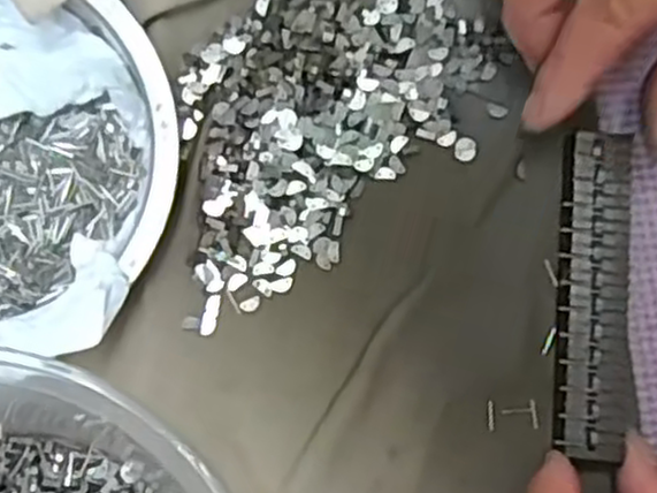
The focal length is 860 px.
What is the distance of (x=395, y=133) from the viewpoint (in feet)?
0.91

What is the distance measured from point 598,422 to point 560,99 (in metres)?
0.09

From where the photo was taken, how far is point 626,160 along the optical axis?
0.28m

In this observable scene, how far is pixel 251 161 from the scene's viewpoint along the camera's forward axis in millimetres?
267

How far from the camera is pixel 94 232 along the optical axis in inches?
10.22

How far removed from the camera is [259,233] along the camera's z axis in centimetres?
26.4

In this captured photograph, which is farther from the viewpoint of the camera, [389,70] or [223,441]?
[389,70]

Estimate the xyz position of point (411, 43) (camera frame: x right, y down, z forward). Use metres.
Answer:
(0.026, -0.064, 0.280)

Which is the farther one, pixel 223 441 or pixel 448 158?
pixel 448 158

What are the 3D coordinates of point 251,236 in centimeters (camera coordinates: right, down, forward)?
(-2.4, -0.3, 26.3)

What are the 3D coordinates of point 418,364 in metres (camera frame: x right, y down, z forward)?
(0.027, 0.036, 0.265)

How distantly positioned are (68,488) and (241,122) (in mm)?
122

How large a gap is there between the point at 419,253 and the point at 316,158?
43 millimetres

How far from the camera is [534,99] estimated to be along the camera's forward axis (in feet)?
0.86

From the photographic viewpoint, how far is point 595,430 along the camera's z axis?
25.9cm

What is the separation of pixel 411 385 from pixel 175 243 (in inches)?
3.29

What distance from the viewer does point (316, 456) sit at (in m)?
0.26

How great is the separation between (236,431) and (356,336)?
0.152ft

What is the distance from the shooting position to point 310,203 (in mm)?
269

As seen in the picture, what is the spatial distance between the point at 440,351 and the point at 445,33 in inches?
3.97
